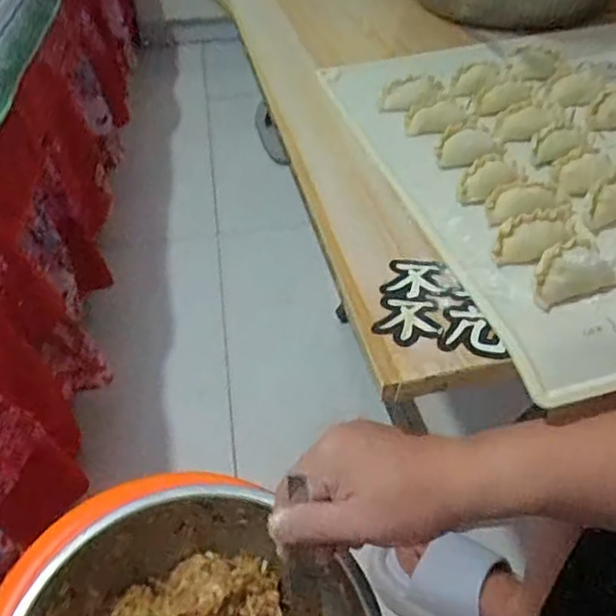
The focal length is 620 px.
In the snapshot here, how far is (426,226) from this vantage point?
0.408 meters

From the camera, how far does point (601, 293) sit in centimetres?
35.8

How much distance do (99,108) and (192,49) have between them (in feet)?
2.433

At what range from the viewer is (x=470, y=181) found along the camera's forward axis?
425mm

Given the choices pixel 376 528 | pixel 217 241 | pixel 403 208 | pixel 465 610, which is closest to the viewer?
pixel 376 528

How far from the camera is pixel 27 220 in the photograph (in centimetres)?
79.9

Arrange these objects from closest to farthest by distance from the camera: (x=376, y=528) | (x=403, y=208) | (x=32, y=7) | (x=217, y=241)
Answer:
(x=376, y=528) → (x=403, y=208) → (x=32, y=7) → (x=217, y=241)

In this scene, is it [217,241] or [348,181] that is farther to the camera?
[217,241]

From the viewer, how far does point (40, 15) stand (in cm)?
97.6

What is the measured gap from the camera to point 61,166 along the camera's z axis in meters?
1.038

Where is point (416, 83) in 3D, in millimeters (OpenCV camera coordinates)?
(90, -186, 514)

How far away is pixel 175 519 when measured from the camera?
447mm

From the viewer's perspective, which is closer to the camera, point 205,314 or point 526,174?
point 526,174

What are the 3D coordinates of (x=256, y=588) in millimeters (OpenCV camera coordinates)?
(-36, 197, 436)

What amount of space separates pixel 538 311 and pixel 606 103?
23.7 centimetres

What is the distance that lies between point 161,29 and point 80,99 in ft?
2.604

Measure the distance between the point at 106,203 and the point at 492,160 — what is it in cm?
94.6

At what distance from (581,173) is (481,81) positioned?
0.174 meters

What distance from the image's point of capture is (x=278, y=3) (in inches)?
28.64

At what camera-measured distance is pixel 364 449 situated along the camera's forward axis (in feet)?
1.065

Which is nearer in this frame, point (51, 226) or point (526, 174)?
point (526, 174)

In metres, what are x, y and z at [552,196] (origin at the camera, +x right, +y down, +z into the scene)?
(0.161, -0.074, 0.409)

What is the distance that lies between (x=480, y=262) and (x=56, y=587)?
348 mm
